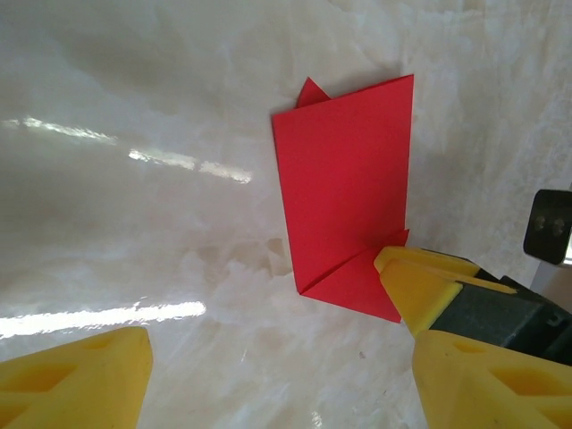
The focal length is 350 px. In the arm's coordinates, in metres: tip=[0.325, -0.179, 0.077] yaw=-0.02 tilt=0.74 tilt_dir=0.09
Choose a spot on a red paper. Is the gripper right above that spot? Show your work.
Red paper: at (342, 147)
Going straight down, the gripper lands at: (172, 259)
Error right in the picture: about 0.093 m
Error up in the picture: about 0.033 m
Picture right, in the arm's axes = (cos(yaw), sin(yaw)) = (cos(-0.02), sin(-0.02)) = (1.000, -0.020)
Picture up, in the arm's axes = (-sin(yaw), cos(yaw)) = (0.020, 1.000)
Move = error right * picture right + error up * picture up = 0.093 * (1.000, -0.020) + 0.033 * (0.020, 1.000) = (0.094, 0.031) m
Goal = tip + move = (0.325, -0.179) + (0.094, 0.031) = (0.419, -0.148) m
Length of the move = sqrt(0.094^2 + 0.031^2) = 0.099 m
Lined up (within 0.02 m)? 0.099 >= 0.02, so no
